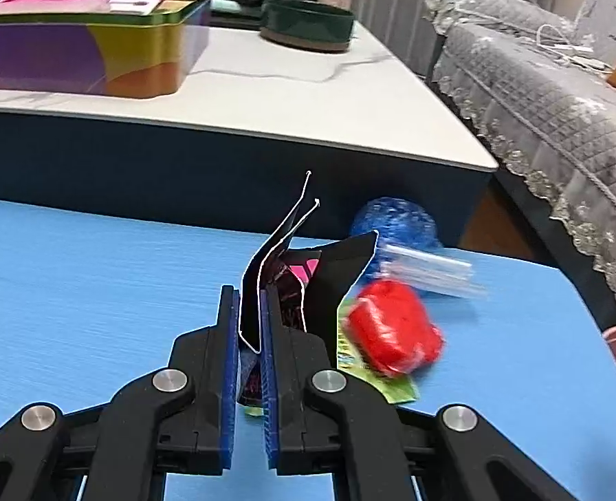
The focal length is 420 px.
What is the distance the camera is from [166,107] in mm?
316

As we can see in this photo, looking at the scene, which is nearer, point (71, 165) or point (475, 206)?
point (71, 165)

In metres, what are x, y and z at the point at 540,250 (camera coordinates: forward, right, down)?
(1.018, 0.627, 0.020)

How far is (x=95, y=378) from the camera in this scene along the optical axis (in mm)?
233

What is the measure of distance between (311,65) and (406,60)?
183.3 cm

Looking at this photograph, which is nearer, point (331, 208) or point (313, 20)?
point (331, 208)

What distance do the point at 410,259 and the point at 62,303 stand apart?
259 mm

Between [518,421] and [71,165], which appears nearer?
[518,421]

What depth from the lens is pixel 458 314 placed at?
0.342m

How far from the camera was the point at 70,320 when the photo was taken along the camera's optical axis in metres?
0.259

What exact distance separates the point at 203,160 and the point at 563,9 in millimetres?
2388

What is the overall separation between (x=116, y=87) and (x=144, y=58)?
3.7cm

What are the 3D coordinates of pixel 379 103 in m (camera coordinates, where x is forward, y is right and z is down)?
(0.416, 0.077, -0.149)

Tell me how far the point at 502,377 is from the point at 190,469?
29.6 centimetres

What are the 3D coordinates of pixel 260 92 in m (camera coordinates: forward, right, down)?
(0.378, -0.043, -0.148)

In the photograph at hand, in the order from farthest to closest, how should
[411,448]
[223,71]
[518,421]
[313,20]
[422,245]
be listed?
1. [313,20]
2. [223,71]
3. [422,245]
4. [518,421]
5. [411,448]

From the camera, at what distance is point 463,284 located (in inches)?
12.60

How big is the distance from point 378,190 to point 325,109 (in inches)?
3.56

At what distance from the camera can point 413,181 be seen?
34.8 centimetres

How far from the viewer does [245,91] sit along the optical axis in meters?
0.374

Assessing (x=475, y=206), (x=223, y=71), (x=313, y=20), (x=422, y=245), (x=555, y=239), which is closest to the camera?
(x=422, y=245)

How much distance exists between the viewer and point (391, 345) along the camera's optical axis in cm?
26.6

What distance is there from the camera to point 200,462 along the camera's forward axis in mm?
64
